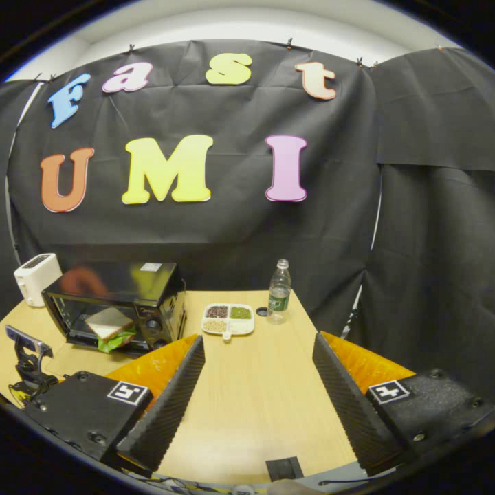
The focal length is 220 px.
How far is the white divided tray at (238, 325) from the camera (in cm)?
63.1
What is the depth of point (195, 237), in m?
0.830
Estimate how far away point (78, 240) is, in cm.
72.2
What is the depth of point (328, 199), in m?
0.847
